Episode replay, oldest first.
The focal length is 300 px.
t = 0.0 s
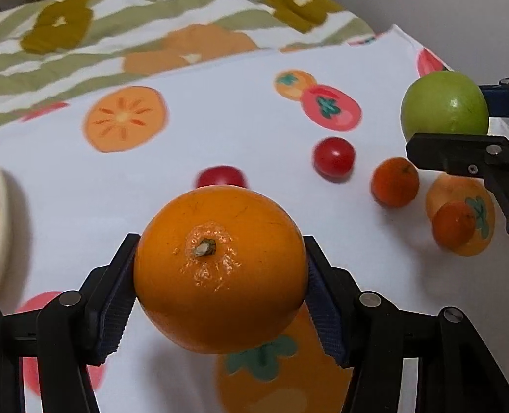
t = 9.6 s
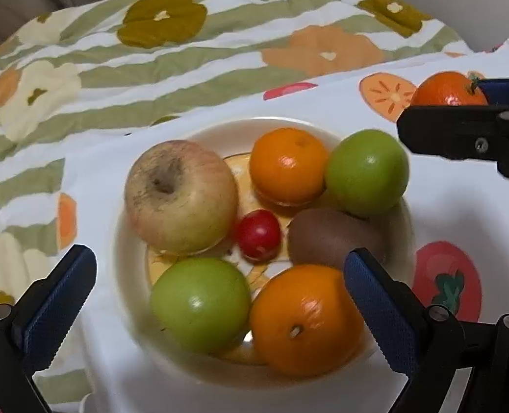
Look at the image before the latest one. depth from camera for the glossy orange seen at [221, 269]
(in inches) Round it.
The glossy orange seen at [221, 269] sits about 3in away.

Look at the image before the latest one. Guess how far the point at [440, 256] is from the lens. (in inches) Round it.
Roughly 8in from the viewpoint.

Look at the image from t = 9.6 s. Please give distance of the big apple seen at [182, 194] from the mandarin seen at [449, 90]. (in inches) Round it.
5in or so.

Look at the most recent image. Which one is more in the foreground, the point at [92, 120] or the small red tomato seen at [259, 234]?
That's the small red tomato seen at [259, 234].

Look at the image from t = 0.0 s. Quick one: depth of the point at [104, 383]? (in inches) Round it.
Roughly 6in from the viewpoint.

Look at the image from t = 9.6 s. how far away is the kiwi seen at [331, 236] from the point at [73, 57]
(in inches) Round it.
It comes to 31in.

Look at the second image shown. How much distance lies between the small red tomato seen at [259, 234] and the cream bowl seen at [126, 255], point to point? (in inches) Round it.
Somewhere around 3in.

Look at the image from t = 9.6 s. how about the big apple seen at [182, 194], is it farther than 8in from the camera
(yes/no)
no

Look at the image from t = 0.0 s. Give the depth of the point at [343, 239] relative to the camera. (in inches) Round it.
Roughly 8in.

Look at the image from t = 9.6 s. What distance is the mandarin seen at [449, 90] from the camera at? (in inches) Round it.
4in, roughly.

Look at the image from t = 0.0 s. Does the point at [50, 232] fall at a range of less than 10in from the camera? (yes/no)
yes

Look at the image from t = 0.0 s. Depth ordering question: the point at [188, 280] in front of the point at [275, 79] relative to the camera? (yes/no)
yes

